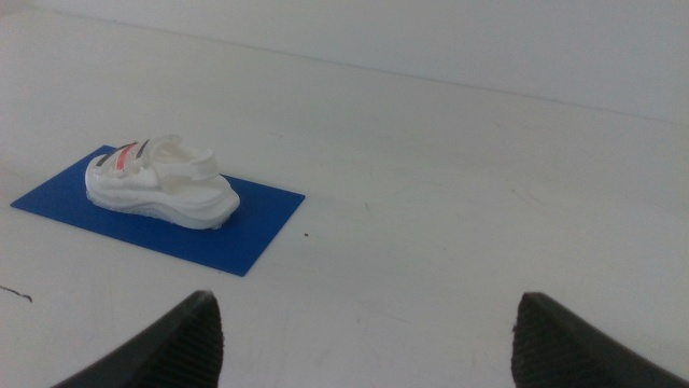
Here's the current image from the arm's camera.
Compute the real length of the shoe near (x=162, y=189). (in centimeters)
12 centimeters
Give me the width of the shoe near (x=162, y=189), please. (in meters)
0.06 meters
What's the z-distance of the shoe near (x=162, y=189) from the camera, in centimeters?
34 centimeters
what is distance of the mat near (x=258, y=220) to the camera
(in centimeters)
36 centimeters
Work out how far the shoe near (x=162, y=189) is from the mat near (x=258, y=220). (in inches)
3 inches
